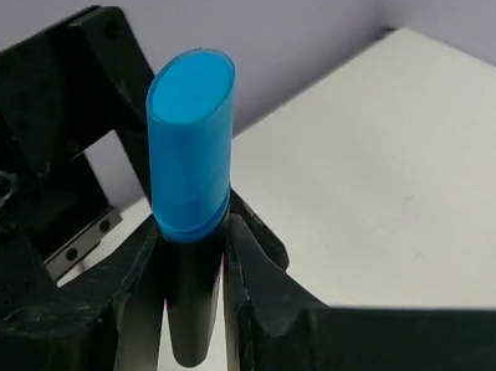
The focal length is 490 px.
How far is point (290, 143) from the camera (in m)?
0.797
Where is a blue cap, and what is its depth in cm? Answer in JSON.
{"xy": [190, 96], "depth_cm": 9.7}
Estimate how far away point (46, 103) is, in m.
0.190
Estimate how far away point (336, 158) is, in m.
0.739
